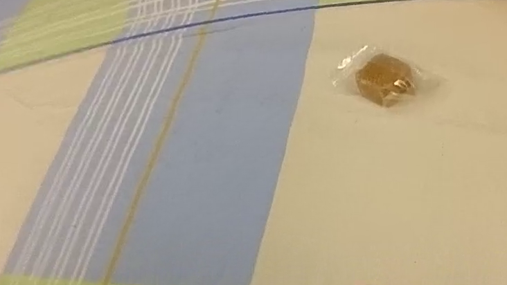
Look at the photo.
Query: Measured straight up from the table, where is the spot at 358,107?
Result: It's 0.0 inches up.
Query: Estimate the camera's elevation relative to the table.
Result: It's 6.8 inches up.
